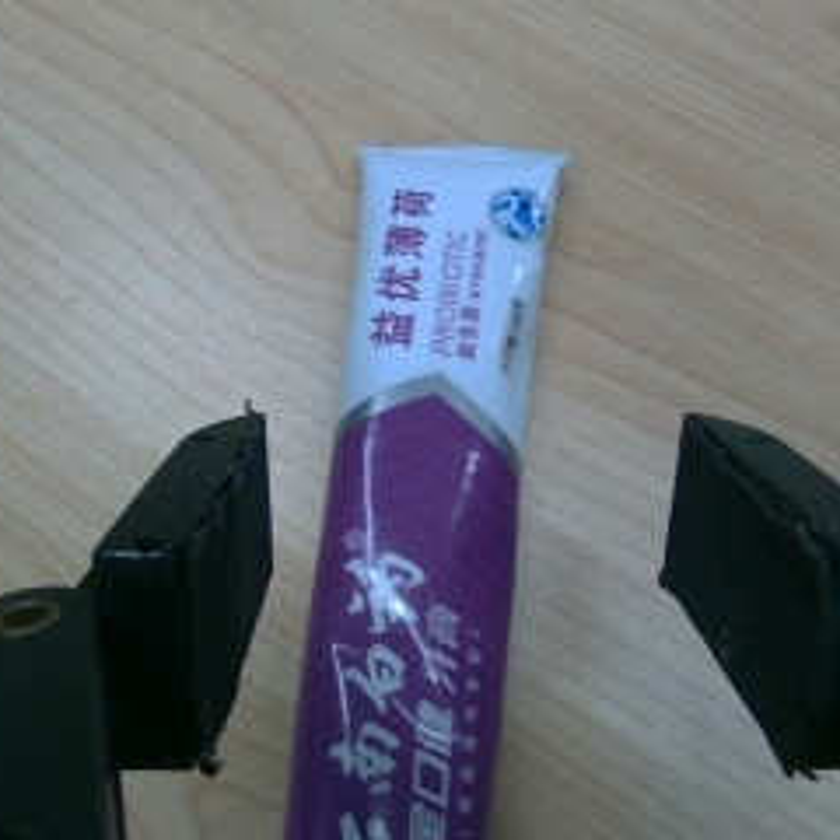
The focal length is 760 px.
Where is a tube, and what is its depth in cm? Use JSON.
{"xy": [411, 596], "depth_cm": 12.6}
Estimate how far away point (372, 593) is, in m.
0.13
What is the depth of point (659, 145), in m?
0.18
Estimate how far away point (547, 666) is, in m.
0.14
